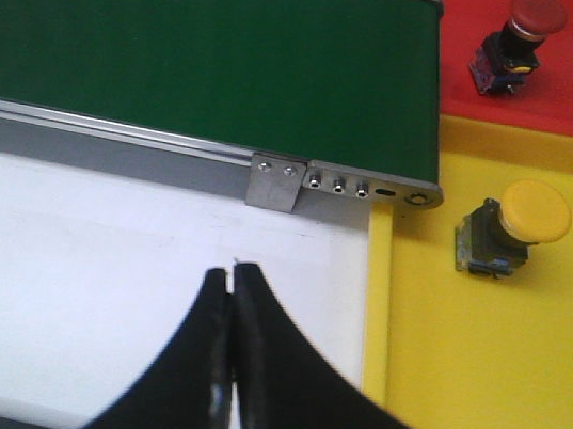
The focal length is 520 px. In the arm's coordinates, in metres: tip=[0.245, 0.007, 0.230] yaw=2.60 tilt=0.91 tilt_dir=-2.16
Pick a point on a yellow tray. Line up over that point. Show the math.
Yellow tray: pixel (466, 348)
Where the gripper would land: (221, 420)
Offset right in the picture ≈ 0.152 m
Offset up in the picture ≈ 0.038 m
Picture right, in the arm's axes = (cos(yaw), sin(yaw)) = (cos(2.60), sin(2.60)) = (-0.857, 0.516)
Picture up, in the arm's axes = (-sin(yaw), cos(yaw)) = (-0.516, -0.857)
Move = offset right · picture right + offset up · picture up = 0.152 · (-0.857, 0.516) + 0.038 · (-0.516, -0.857) = (-0.150, 0.046) m
Goal = tip + move = (0.245, 0.007) + (-0.150, 0.046) = (0.095, 0.053) m
Length of the move = √((-0.150)² + 0.046²) = 0.157 m
Lined up already (within 0.02 m)? 0.157 ≥ 0.02, so no
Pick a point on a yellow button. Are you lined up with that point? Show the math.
Yellow button: pixel (514, 225)
Where the gripper would land: (221, 420)
Offset right in the picture ≈ 0.161 m
Offset up in the picture ≈ 0.087 m
Picture right, in the arm's axes = (cos(yaw), sin(yaw)) = (cos(2.60), sin(2.60)) = (-0.857, 0.516)
Picture up, in the arm's axes = (-sin(yaw), cos(yaw)) = (-0.516, -0.857)
Move = offset right · picture right + offset up · picture up = 0.161 · (-0.857, 0.516) + 0.087 · (-0.516, -0.857) = (-0.183, 0.009) m
Goal = tip + move = (0.245, 0.007) + (-0.183, 0.009) = (0.062, 0.016) m
Length of the move = √((-0.183)² + 0.009²) = 0.183 m
Lined up (within 0.02 m)? 0.183 ≥ 0.02, so no
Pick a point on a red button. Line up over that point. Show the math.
Red button: pixel (520, 32)
Where the gripper would land: (221, 420)
Offset right in the picture ≈ 0.212 m
Offset up in the picture ≈ 0.238 m
Picture right, in the arm's axes = (cos(yaw), sin(yaw)) = (cos(2.60), sin(2.60)) = (-0.857, 0.516)
Picture up, in the arm's axes = (-sin(yaw), cos(yaw)) = (-0.516, -0.857)
Move = offset right · picture right + offset up · picture up = 0.212 · (-0.857, 0.516) + 0.238 · (-0.516, -0.857) = (-0.304, -0.095) m
Goal = tip + move = (0.245, 0.007) + (-0.304, -0.095) = (-0.059, -0.088) m
Length of the move = √((-0.304)² + (-0.095)²) = 0.318 m
Lined up already (within 0.02 m)? 0.318 ≥ 0.02, so no
